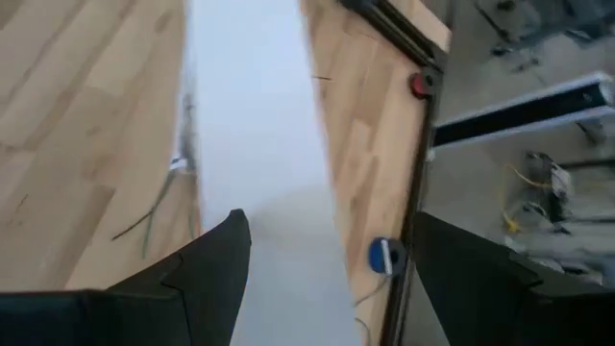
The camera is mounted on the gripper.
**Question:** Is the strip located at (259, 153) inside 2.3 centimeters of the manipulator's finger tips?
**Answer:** no

